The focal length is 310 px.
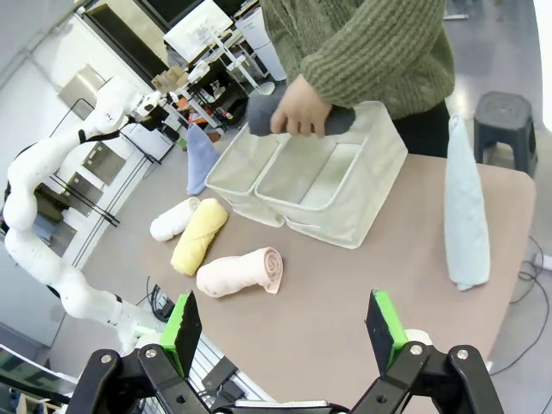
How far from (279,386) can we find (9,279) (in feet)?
14.310

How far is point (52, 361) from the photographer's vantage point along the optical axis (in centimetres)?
322.7

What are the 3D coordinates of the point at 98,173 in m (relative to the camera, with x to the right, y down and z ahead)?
(-2.477, -0.564, 3.864)

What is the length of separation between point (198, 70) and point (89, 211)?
251.2 cm

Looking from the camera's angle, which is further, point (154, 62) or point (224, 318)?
point (154, 62)

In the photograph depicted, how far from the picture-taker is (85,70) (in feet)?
11.001

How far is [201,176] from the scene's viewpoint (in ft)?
3.602

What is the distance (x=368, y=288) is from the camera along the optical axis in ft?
1.813

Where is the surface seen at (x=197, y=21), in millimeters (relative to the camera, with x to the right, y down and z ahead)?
(-746, -1808, 2486)

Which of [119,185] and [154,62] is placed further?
[119,185]

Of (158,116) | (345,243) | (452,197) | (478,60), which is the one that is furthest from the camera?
(478,60)

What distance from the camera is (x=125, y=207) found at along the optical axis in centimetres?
406.7

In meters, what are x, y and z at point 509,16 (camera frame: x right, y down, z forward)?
(2.142, -1.820, 1.870)

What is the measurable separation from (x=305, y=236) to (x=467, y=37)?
2.613m

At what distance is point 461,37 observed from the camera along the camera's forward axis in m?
2.091

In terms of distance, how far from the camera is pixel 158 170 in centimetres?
404.3

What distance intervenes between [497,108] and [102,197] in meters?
4.493

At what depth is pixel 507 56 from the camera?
67.03 inches

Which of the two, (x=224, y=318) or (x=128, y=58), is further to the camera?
(x=128, y=58)

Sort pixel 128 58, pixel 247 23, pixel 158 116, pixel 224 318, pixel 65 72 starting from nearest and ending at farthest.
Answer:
pixel 224 318 → pixel 158 116 → pixel 247 23 → pixel 65 72 → pixel 128 58

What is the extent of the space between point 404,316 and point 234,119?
3.119 meters

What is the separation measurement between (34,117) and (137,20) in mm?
1885

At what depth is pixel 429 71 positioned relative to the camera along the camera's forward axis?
56.4cm
